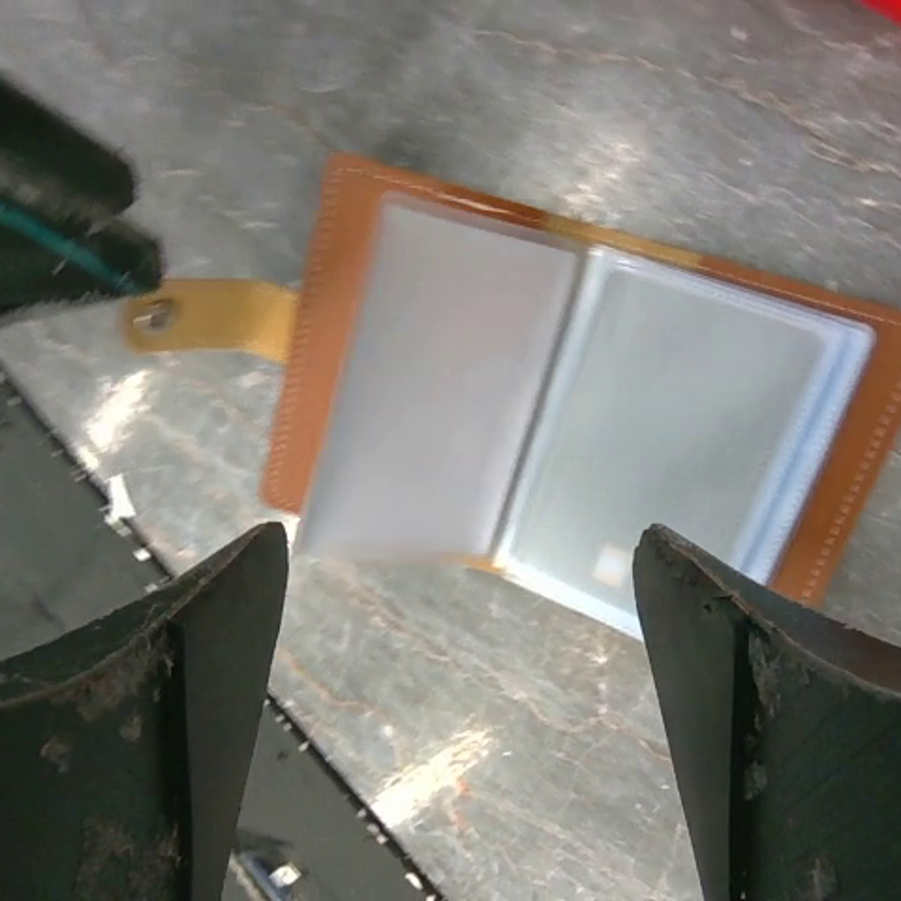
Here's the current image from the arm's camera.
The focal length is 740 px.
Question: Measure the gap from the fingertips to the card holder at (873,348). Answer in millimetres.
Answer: 111

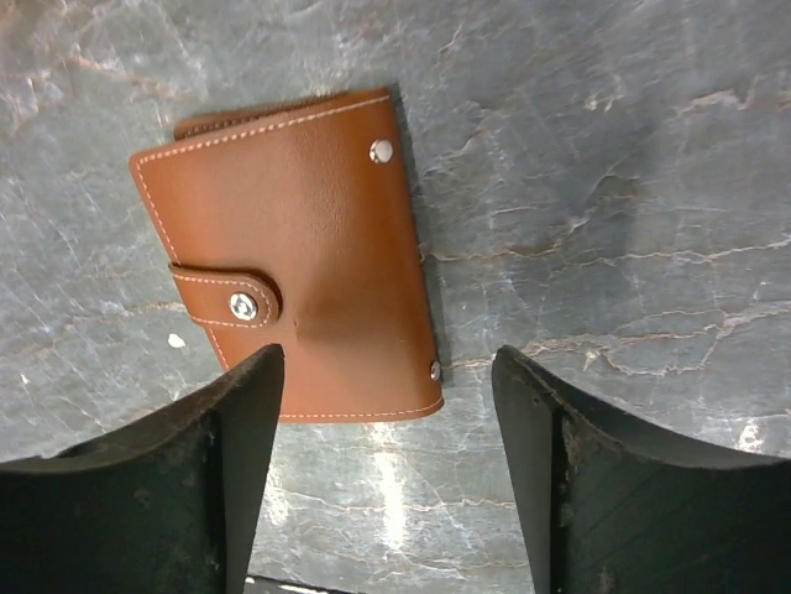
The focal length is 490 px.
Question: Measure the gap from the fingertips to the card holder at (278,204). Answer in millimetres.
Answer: 55

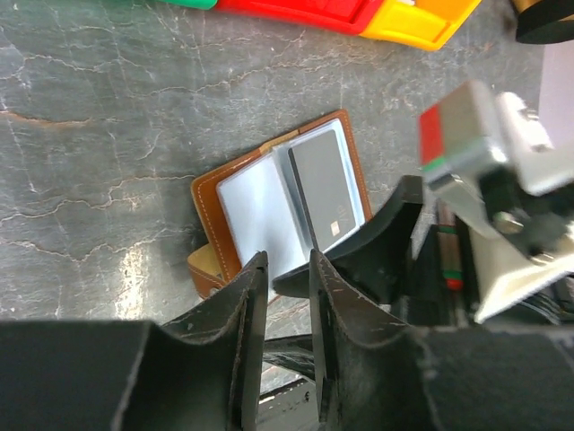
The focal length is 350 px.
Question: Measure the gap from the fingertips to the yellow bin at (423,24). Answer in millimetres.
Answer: 254

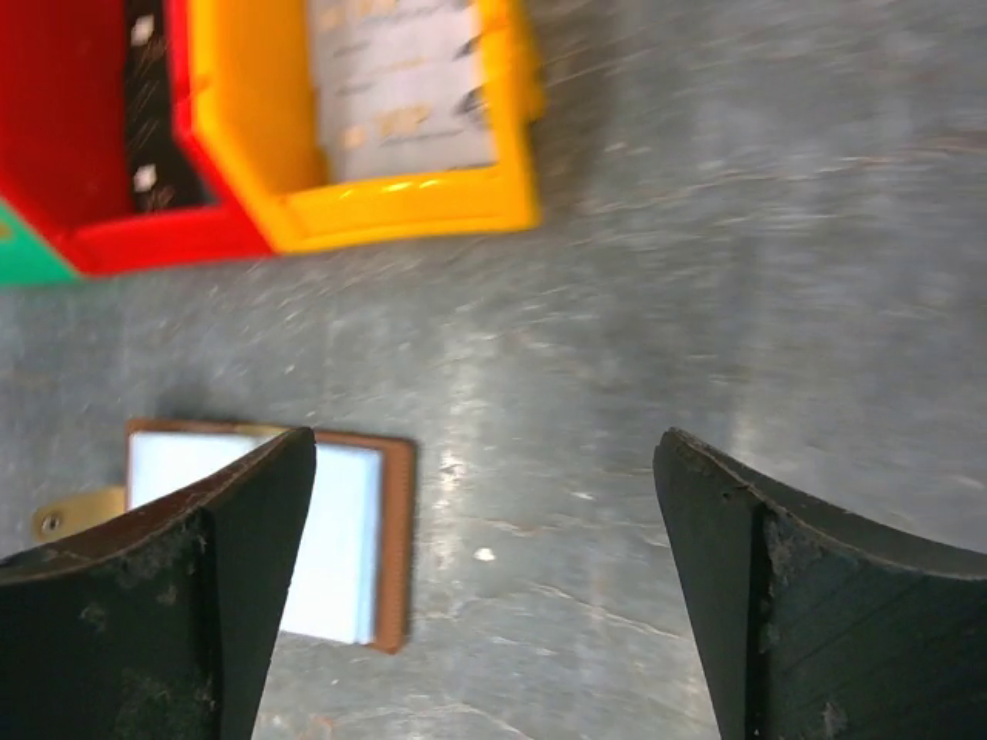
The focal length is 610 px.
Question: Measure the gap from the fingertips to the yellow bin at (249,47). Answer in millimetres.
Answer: 206

